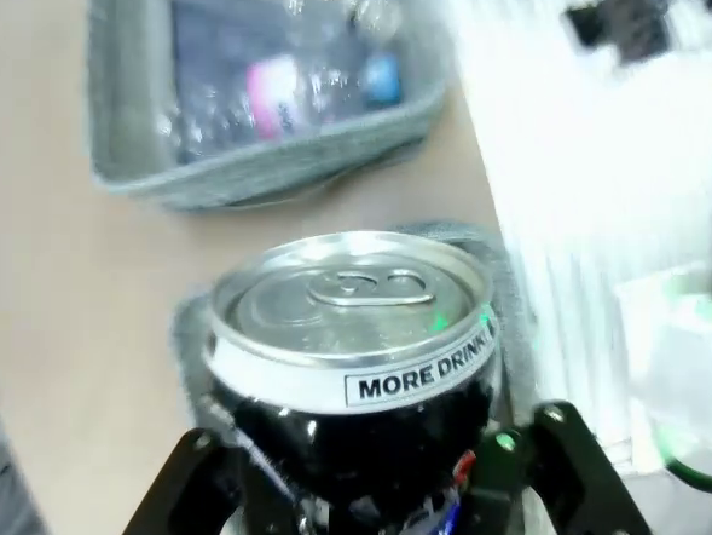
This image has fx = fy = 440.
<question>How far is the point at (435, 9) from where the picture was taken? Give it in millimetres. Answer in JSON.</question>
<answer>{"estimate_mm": 231}</answer>
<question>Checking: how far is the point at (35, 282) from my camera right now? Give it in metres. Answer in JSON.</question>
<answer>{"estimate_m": 0.376}</answer>
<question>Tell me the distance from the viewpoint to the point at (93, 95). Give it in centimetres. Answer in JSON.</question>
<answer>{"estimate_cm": 23.7}</answer>
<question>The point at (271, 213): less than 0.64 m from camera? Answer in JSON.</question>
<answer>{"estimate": true}</answer>
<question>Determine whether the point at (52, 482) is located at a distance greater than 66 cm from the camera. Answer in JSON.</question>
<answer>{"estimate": false}</answer>
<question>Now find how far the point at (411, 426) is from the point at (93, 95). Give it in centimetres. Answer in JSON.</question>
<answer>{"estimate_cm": 27.8}</answer>
